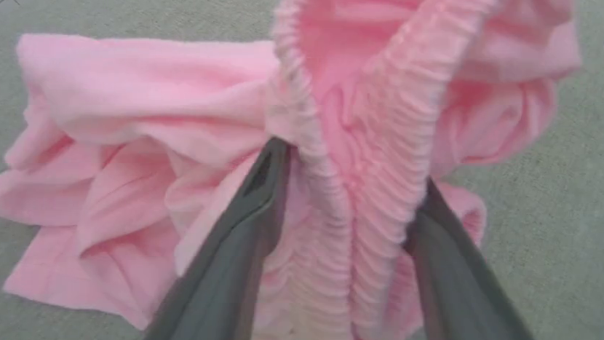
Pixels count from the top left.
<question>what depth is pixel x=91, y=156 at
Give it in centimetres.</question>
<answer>17 centimetres, roughly.</answer>
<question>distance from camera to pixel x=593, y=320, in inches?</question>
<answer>Roughly 7 inches from the viewpoint.</answer>
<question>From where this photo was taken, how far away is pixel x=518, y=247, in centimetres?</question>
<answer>Depth: 18 centimetres.</answer>
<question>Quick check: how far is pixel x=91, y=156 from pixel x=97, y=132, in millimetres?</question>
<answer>Somewhere around 29 millimetres.</answer>
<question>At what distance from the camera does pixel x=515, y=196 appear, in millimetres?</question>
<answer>Maybe 192 millimetres.</answer>
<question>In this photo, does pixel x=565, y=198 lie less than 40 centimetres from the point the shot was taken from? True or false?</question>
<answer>True</answer>
